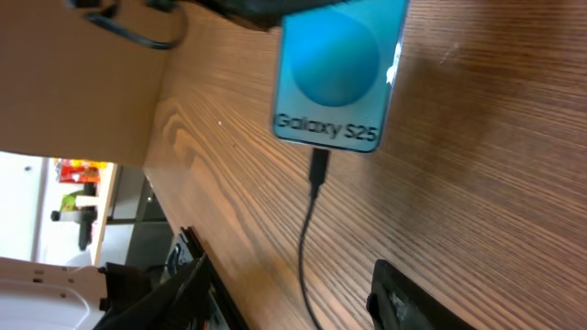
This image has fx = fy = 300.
The camera's distance to the surface at 111,212 is greater than its distance to the phone at 339,73 by 2.019 meters.
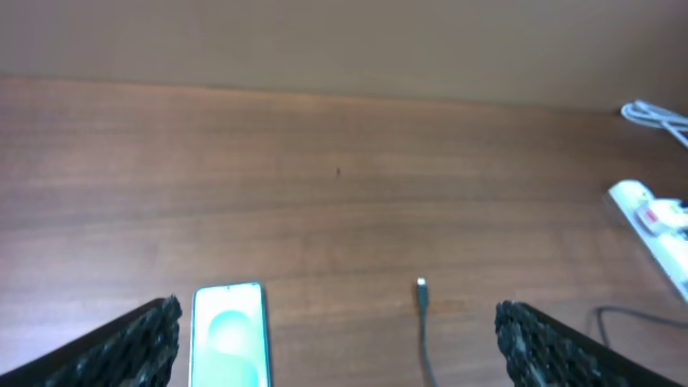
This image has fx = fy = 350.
The camera's distance to the surface at 653,232 is greater than its distance to the phone at 229,343 by 0.183 meters.
